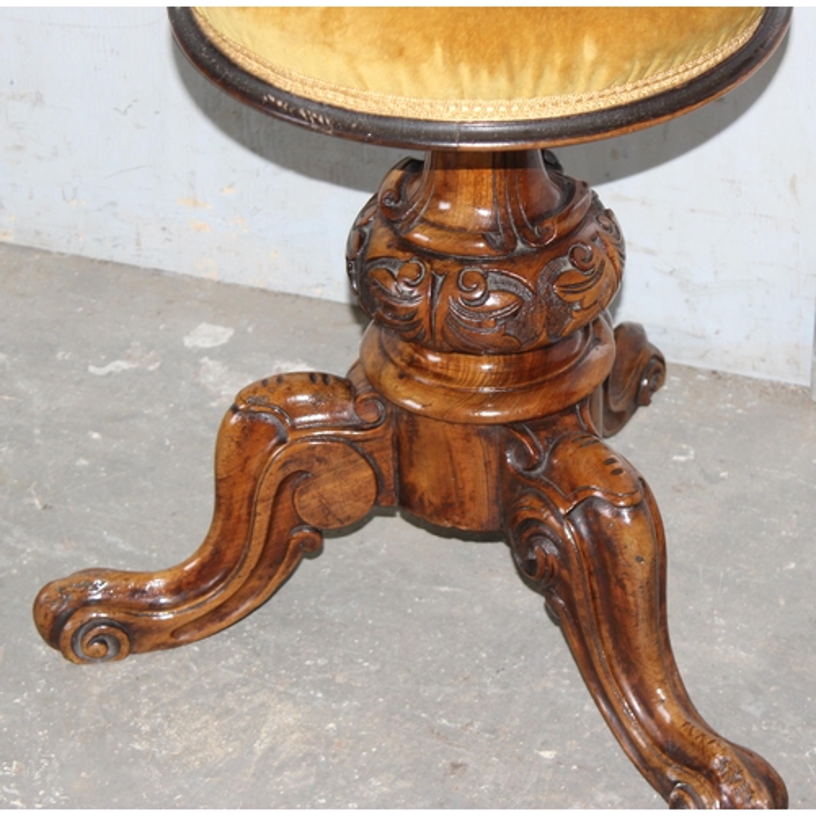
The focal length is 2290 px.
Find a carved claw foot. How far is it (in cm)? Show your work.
Pixel: (619, 611)
Endpoints: (531, 425), (714, 807)
Size in the image = √((714 − 531)² + (807 − 425)²) = 424 px
Real size ≈ 24.3 cm
Depth = focal length × real size ÷ size in the image = 2290 × 24.3 ÷ 424 = 131.2 cm
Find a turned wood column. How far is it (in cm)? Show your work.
Pixel: (478, 314)
Endpoints: (446, 523), (508, 154)
Size in the image = √((508 − 446)² + (523 − 154)²) = 374 px
Real size ≈ 21.1 cm
Depth = focal length × real size ÷ size in the image = 2290 × 21.1 ÷ 374 = 129.2 cm
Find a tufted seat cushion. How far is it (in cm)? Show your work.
Pixel: (478, 56)
Endpoints: (229, 56), (753, 31)
Size in the image = √((753 − 229)² + (56 − 31)²) = 525 px
Real size ≈ 25.3 cm
Depth = focal length × real size ÷ size in the image = 2290 × 25.3 ÷ 525 = 110.4 cm
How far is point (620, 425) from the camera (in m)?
1.611
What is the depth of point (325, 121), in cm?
113.7
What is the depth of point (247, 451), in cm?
137.2
